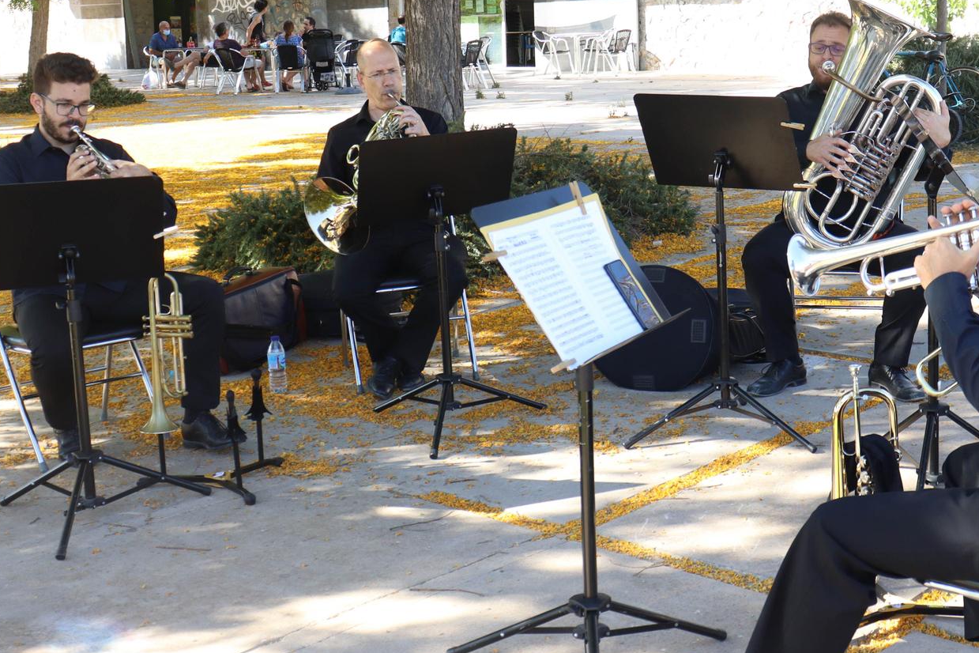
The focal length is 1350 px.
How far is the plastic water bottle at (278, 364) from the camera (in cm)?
620.3
